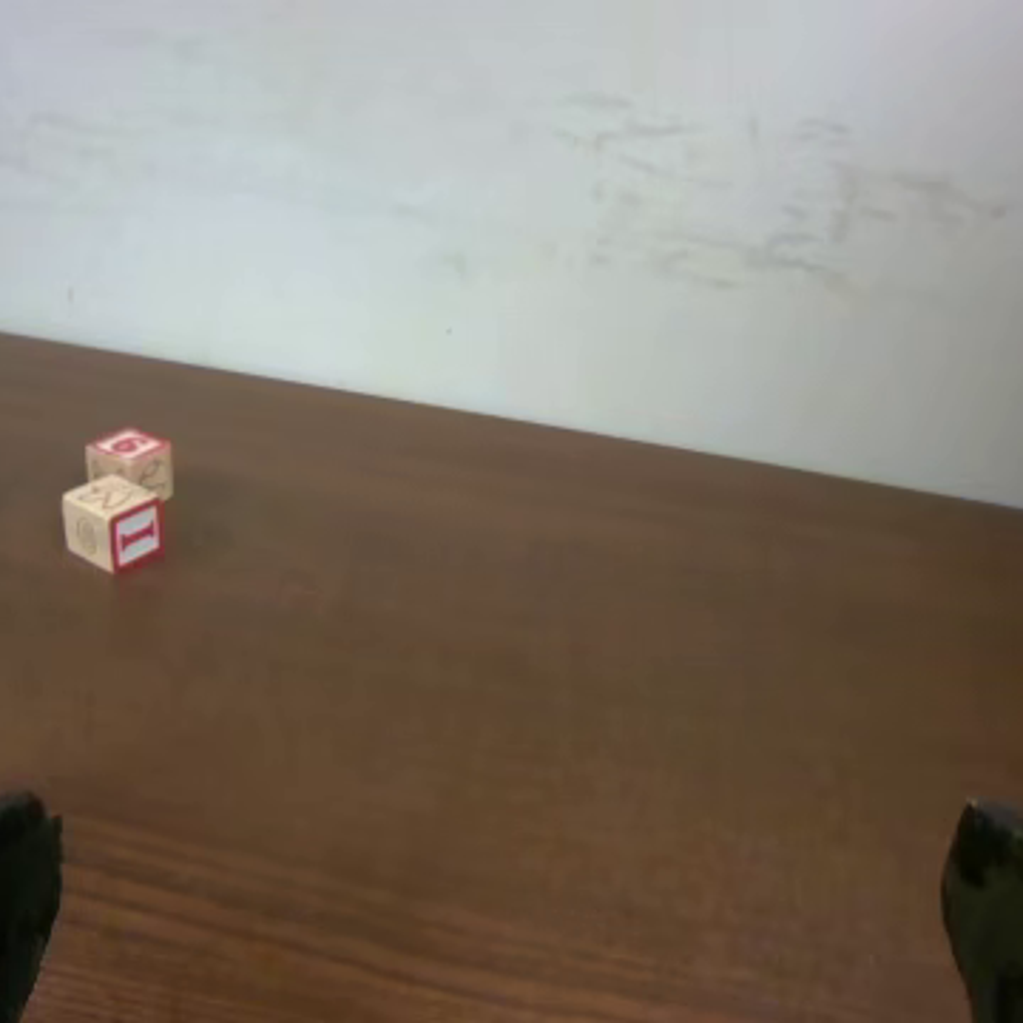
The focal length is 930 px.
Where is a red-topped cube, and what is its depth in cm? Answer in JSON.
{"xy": [129, 453], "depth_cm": 45.4}
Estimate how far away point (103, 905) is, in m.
0.27
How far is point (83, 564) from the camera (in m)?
0.42
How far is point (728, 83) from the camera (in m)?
0.52
